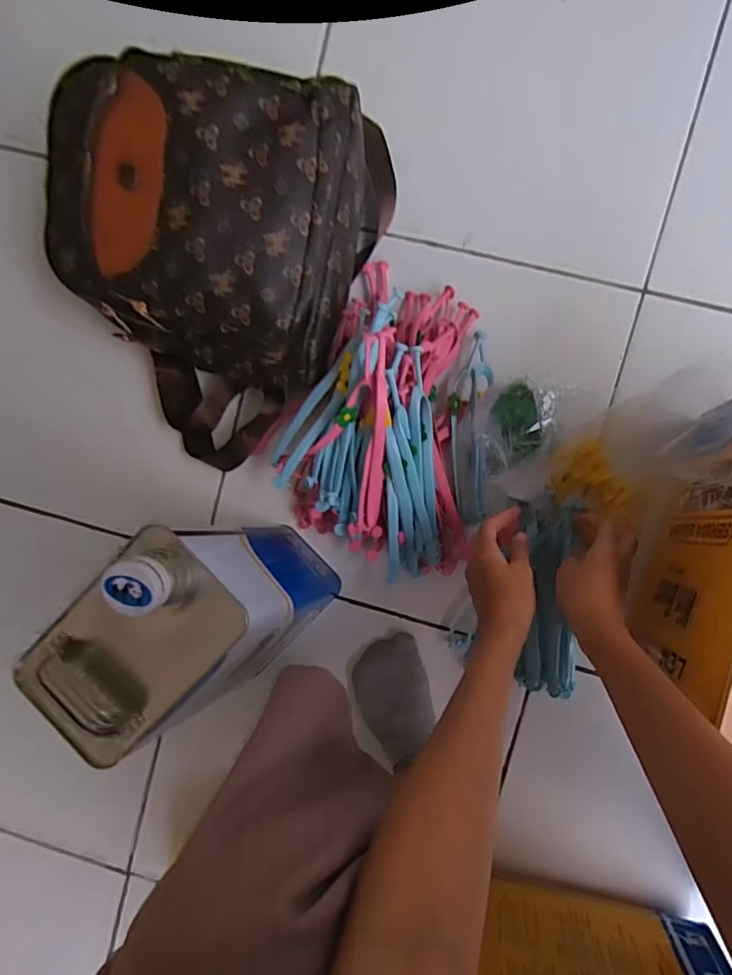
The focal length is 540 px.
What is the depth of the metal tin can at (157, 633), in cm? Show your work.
Edges: (291, 527), (70, 748)
Physical size ≈ 28.4 cm
Size in pixels = √((291 - 70)² + (748 - 527)²) = 313 px
Depth = focal length × physical size / size in pixels = 540 × 28.4 / 313 = 49.0 cm
